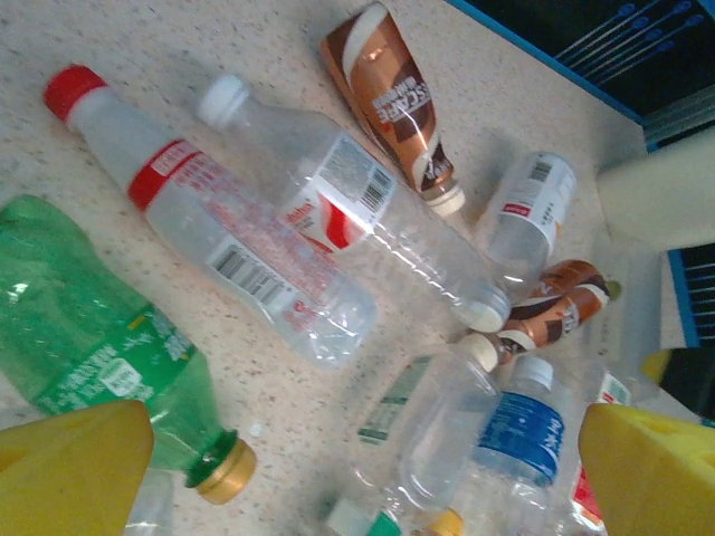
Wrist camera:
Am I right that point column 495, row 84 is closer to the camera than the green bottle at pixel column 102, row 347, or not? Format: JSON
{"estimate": false}

